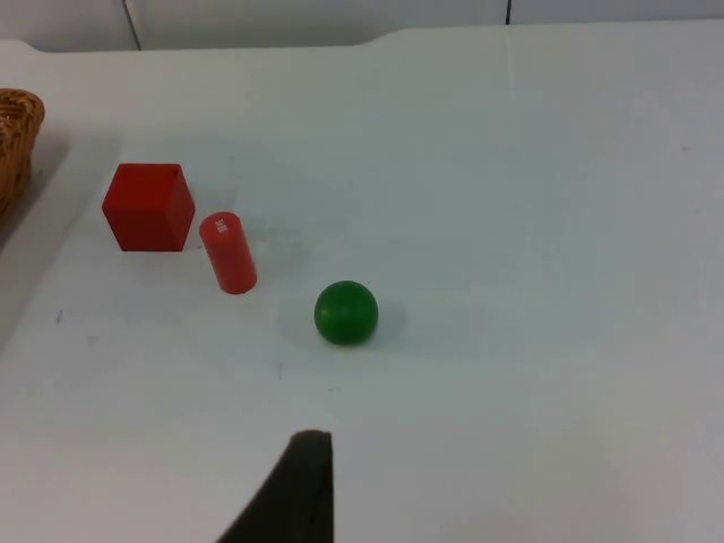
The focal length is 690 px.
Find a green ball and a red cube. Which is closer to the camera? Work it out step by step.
Green ball: pixel (345, 310), depth ≈ 45.3 cm
Red cube: pixel (149, 208), depth ≈ 50.5 cm
Compare the depths: 45.3 < 50.5
Answer: green ball
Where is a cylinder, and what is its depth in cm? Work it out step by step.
Location: (222, 231)
Endpoints: (209, 258), (248, 247)
Size in the image = √((248 − 209)² + (258 − 247)²) = 41 px
Physical size ≈ 2.8 cm
Depth = focal length × physical size ÷ size in the image = 690 × 2.8 ÷ 41 = 47.1 cm
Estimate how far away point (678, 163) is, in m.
0.573
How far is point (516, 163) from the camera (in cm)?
58.6
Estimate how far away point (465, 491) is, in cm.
40.3
